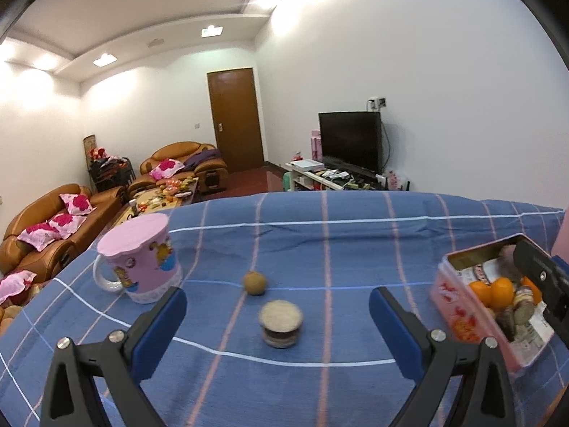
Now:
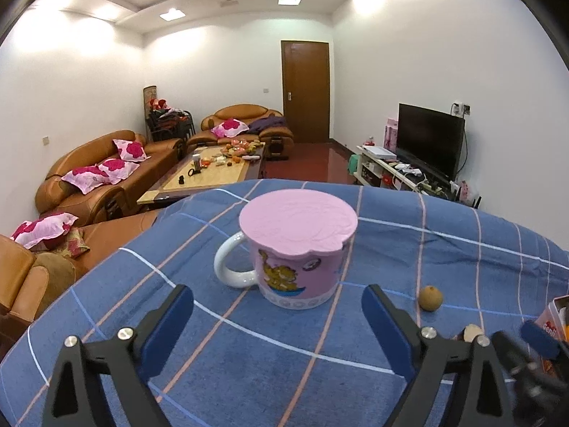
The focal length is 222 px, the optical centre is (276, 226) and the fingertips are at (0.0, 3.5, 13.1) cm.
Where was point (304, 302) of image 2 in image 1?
[146, 295]
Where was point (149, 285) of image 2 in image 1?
[61, 298]
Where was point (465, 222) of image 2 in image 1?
[302, 206]
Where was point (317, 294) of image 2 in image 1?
[152, 288]
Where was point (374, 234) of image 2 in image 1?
[218, 238]
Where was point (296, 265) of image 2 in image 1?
[121, 265]
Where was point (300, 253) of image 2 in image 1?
[114, 254]
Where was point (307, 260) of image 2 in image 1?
[124, 260]
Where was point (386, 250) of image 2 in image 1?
[226, 249]
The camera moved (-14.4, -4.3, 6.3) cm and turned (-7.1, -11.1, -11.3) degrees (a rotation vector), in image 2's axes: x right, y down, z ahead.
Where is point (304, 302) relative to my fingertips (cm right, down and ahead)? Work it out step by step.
Match in image 1: (146, 295)
Lens distortion: too large to triangulate
Estimated depth ≈ 19.0 cm
Right of the camera ≈ 2.4 cm
Down from the camera ≈ 6.8 cm
From the fingertips = (right, down, depth) − fingertips = (2.4, 6.8, 19.0) − (0.0, 3.5, 13.1) = (2.4, 3.3, 5.9) cm
If I closed now, would that point be between the fingertips? no
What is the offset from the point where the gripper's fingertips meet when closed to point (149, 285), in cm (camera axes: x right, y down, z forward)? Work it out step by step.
Match in image 1: (61, 298)
Lens distortion: too large to triangulate
Estimated depth ≈ 19.0 cm
Right of the camera ≈ -12.8 cm
Down from the camera ≈ 6.0 cm
From the fingertips = (right, down, depth) − fingertips = (-12.8, 6.0, 19.0) − (0.0, 3.5, 13.1) = (-12.8, 2.5, 5.9) cm
If I closed now, would that point be between the fingertips? no
